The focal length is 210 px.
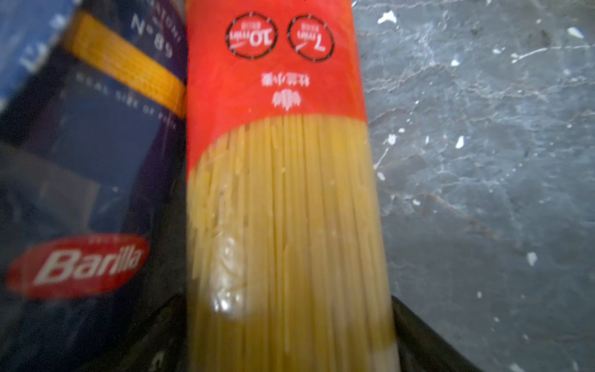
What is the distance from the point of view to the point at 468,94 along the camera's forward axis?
0.384 feet

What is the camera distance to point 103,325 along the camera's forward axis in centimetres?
6.4

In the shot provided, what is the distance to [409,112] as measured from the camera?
0.115 m

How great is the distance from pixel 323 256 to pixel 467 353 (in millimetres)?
92

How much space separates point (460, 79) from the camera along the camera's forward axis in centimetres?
11.8

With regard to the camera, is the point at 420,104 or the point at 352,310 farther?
the point at 420,104

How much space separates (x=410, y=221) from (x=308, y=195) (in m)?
0.068

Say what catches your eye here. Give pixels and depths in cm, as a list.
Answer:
- red-ended spaghetti bag [283,199]: 6.7 cm

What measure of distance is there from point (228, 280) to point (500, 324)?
127 mm

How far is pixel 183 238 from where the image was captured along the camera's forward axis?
10.2 cm

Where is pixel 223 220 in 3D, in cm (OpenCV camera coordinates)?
(-2.0, 1.0, 6.7)

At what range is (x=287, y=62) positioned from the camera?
80 mm

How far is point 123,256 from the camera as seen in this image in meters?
0.068

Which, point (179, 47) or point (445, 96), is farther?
point (445, 96)

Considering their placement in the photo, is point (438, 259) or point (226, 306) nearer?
point (226, 306)

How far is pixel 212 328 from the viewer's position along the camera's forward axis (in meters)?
0.062

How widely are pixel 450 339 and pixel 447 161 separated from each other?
3.16 inches

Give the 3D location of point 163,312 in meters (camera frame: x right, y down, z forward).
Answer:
(-0.044, 0.042, 0.075)
